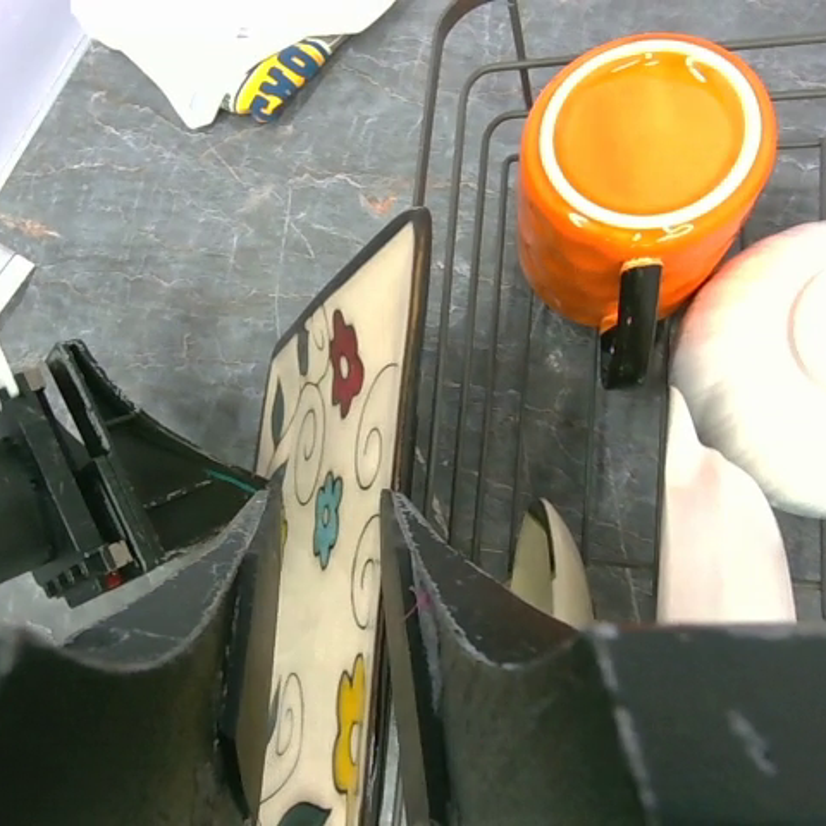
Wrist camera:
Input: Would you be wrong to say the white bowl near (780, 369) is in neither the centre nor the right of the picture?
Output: yes
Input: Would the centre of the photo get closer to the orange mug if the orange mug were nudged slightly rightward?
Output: no
